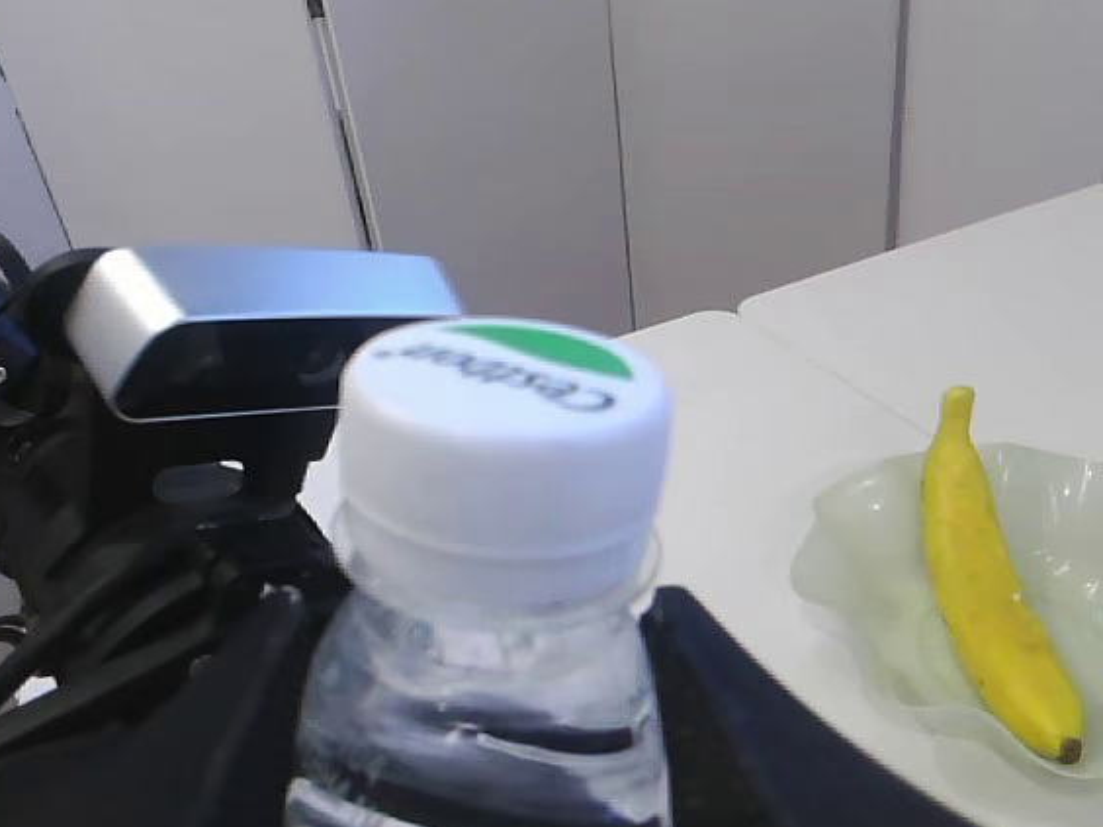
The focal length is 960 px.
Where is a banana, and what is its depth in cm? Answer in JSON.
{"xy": [990, 577], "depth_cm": 50.0}
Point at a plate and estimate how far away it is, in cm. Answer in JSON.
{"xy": [869, 548], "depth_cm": 53.8}
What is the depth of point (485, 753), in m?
0.09
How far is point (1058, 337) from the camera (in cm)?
74.8
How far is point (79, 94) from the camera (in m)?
1.26
